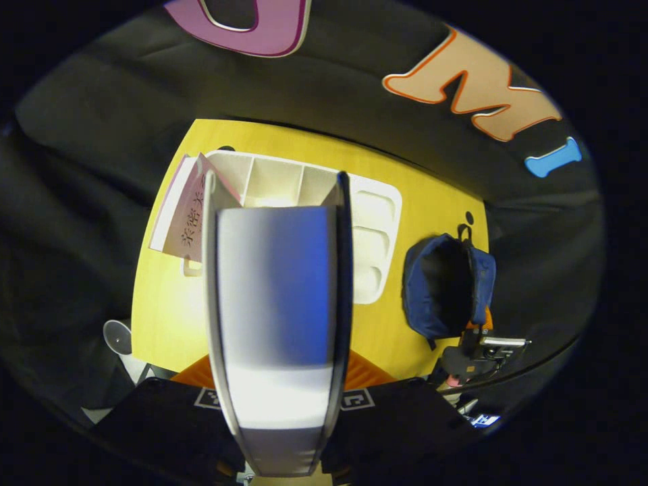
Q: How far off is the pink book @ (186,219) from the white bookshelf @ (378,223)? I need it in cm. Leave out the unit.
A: 31.0
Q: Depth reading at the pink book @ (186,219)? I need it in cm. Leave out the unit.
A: 24.6
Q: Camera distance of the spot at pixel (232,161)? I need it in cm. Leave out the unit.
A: 31.3
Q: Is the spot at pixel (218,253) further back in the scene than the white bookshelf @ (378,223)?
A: no
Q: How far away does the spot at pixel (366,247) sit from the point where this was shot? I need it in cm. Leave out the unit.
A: 38.3
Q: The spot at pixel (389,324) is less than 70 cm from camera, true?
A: yes
